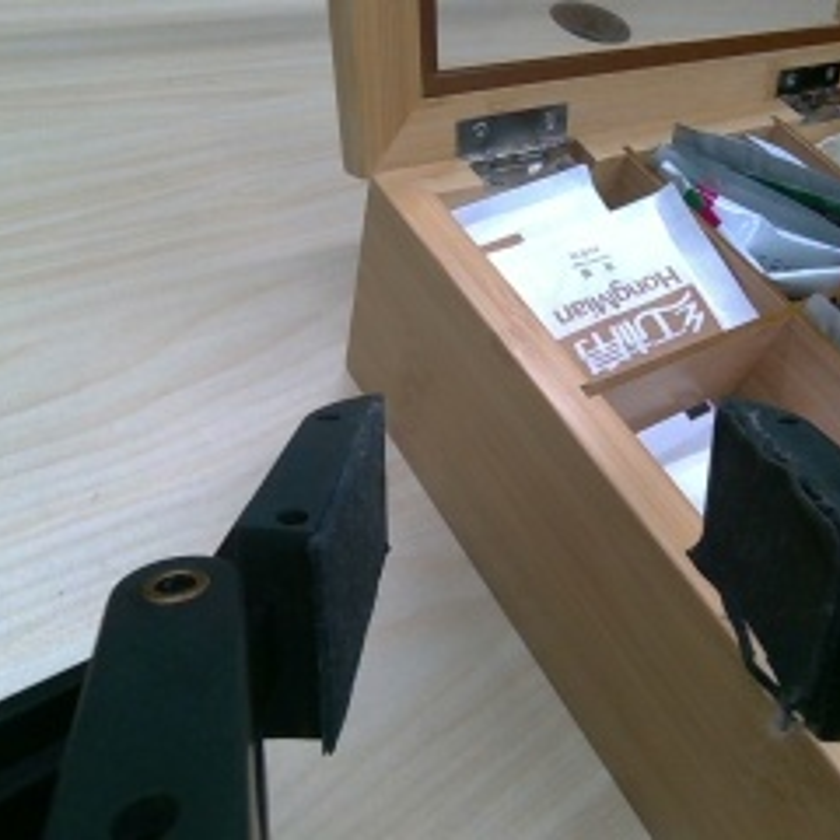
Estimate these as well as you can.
(1) 0.3in: is the hinge at (x=509, y=145) wider than that? Reply YES or NO.
Solution: YES
